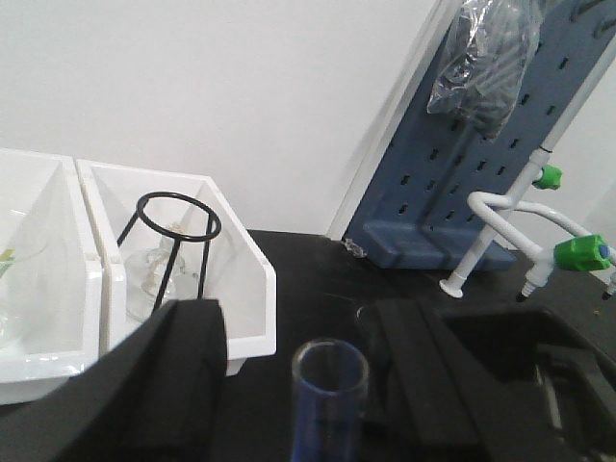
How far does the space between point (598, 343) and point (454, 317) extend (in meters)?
0.35

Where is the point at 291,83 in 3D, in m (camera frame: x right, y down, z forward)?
(-0.010, -0.177, 0.649)

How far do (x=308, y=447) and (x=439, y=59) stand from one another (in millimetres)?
687

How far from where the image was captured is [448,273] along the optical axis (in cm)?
89.8

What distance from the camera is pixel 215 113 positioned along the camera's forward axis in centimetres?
62.2

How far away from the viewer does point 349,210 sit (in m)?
0.83

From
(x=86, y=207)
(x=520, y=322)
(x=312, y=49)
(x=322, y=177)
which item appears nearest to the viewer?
(x=86, y=207)

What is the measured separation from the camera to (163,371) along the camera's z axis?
0.289ft

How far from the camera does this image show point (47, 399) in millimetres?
74

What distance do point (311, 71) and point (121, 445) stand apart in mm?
629

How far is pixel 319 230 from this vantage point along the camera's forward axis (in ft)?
2.77

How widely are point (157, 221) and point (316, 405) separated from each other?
476mm

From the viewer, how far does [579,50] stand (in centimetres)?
85.1

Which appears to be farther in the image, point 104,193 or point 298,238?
point 298,238

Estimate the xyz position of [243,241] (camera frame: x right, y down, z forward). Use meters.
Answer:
(-0.057, 0.031, 0.499)

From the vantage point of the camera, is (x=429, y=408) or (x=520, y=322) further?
(x=520, y=322)

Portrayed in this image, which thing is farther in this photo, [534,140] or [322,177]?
[534,140]

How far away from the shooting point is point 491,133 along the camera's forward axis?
0.77 m

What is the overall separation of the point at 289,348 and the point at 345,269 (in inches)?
9.63

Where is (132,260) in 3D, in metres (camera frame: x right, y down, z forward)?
(-0.169, 0.049, 0.485)

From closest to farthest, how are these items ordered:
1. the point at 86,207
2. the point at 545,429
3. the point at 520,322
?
the point at 545,429 → the point at 86,207 → the point at 520,322

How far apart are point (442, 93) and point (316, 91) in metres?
0.18

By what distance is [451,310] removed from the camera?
79.7 cm
